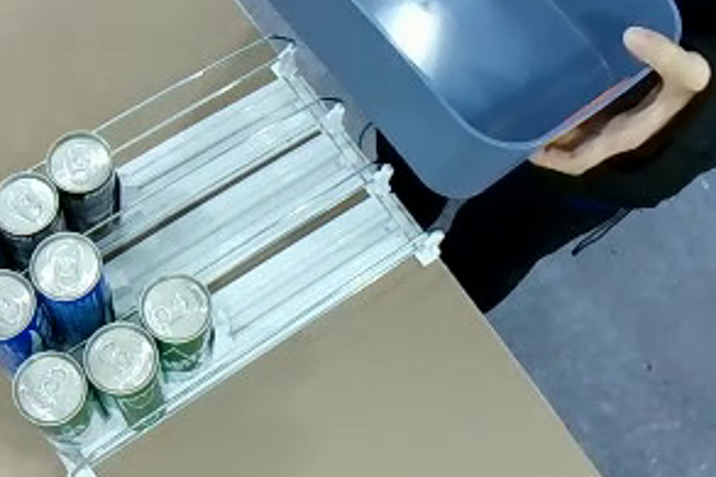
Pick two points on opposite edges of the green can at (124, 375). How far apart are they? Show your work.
Physical size ≈ 4.9 cm
Opposite edges: (102, 395), (155, 348)
Size in the image = √((155 − 102)² + (395 − 348)²) = 71 px
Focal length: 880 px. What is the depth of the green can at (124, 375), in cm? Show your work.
Depth = focal length × physical size / size in the image = 880 × 4.9 / 71 = 60.7 cm
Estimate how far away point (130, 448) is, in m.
0.713
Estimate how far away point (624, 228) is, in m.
1.894
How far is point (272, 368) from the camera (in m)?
0.751
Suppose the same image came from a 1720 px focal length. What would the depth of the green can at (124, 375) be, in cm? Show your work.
Depth = focal length × physical size / size in the image = 1720 × 4.9 / 71 = 118.7 cm
